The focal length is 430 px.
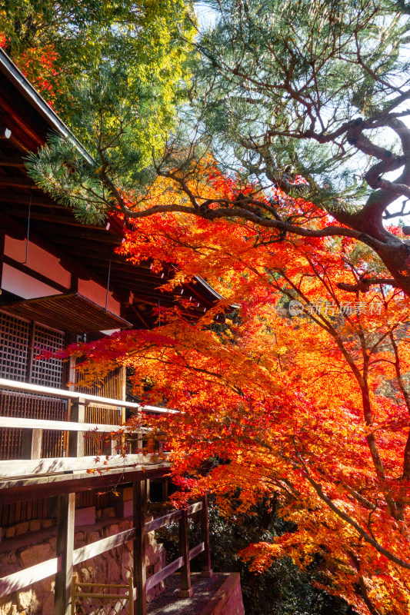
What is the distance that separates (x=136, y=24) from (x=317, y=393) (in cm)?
1474

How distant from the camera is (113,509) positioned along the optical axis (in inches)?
388

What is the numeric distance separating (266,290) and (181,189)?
10.9 m

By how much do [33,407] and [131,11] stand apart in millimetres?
15427

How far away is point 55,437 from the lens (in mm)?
7422

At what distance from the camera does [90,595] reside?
18.4 ft

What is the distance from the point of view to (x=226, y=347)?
8695 millimetres

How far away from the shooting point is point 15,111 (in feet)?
14.8

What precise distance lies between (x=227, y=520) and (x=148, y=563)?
4.24 m

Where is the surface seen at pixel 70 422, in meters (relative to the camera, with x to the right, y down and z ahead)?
(-1.72, 1.47, 5.50)

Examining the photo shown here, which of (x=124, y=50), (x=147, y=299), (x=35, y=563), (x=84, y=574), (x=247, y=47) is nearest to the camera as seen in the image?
(x=247, y=47)

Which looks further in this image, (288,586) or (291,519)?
(288,586)

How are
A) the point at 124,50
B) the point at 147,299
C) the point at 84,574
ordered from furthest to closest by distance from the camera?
the point at 124,50, the point at 147,299, the point at 84,574

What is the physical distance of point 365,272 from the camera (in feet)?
29.8

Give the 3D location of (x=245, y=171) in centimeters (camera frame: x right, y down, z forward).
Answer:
(58, -199, 628)

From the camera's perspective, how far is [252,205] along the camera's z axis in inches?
271

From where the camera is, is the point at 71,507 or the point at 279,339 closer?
the point at 71,507

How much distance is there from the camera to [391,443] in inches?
386

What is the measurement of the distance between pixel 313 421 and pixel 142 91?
18.3 feet

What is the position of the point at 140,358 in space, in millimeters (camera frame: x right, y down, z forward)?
(-1336, 1058, 8914)

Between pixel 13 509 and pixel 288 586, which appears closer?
pixel 13 509

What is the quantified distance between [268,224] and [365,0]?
281cm

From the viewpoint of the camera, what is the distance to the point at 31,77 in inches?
565
